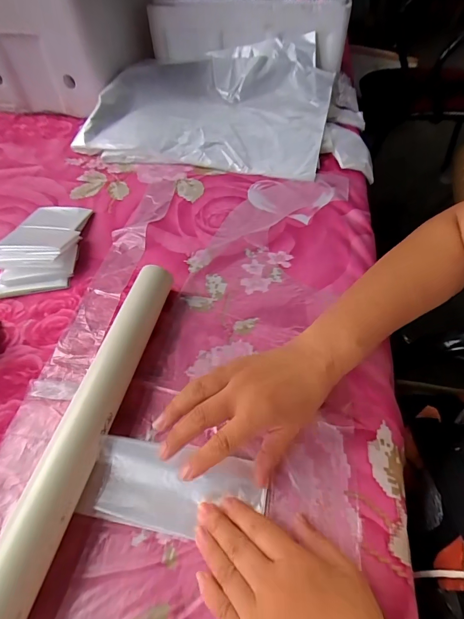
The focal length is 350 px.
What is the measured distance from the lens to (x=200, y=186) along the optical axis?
1.793 ft

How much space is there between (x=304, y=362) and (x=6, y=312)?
34.1cm

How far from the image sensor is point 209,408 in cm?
25.9

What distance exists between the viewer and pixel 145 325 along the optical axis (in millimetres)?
350

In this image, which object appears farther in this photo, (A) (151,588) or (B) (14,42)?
(B) (14,42)

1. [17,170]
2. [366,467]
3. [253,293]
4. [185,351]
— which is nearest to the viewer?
[366,467]

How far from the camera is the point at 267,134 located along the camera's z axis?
608 mm

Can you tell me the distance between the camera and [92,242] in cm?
46.9

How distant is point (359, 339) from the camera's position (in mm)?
285

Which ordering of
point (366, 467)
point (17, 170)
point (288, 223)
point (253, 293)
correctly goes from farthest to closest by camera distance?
point (17, 170) > point (288, 223) > point (253, 293) > point (366, 467)

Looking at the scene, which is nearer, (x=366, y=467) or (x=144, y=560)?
(x=144, y=560)

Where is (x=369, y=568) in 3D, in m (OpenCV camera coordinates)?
(0.098, 0.184, 0.247)

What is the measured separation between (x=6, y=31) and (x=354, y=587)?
34.27 inches

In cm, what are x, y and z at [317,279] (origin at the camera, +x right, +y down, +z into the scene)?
(10.4, -3.6, 42.0)

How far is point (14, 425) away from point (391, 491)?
331mm

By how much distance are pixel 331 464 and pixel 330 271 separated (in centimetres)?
22.7

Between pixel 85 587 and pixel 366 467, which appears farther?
pixel 366 467

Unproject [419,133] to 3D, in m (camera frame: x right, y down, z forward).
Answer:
(0.785, -0.738, 1.455)

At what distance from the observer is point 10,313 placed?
1.298ft

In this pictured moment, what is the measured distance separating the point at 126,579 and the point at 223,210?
0.430 metres

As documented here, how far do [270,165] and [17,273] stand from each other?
0.399 meters

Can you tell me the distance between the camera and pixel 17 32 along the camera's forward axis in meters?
0.585

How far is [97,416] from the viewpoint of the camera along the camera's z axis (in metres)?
0.286
